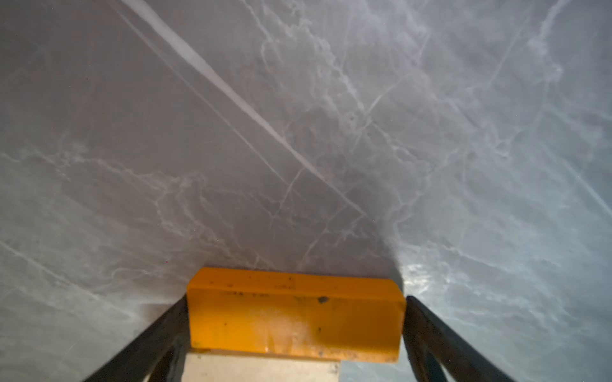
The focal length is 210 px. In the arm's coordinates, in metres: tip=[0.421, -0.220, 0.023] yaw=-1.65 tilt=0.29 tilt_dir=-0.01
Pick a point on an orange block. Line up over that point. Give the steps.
Orange block: pixel (294, 318)
Spot straight below the gripper: (299, 309)
Offset right in the image ≈ -0.001 m
Offset up in the image ≈ 0.004 m
Image right, in the arm's axes = (cos(yaw), sin(yaw)) = (cos(-1.65), sin(-1.65)) = (-0.079, -0.997)
Image up, in the arm's axes = (-sin(yaw), cos(yaw)) = (0.997, -0.079)
Move = offset right × image right + offset up × image up = -0.001 × (-0.079, -0.997) + 0.004 × (0.997, -0.079) = (0.004, 0.001) m
Target = tip + move = (0.421, -0.220) + (0.004, 0.001) = (0.425, -0.219) m
Distance to move = √(0.004² + 0.001²) = 0.004 m
Lined up before moving (within 0.02 m)? 0.004 < 0.02, so yes
